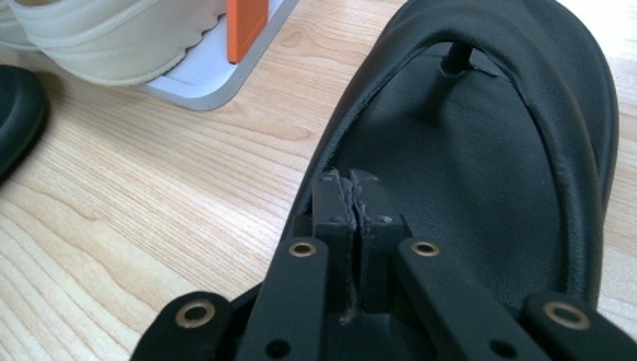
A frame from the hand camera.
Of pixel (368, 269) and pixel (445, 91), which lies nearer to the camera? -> pixel (368, 269)
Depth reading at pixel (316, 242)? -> 7.4 cm
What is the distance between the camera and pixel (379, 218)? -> 8.0 cm
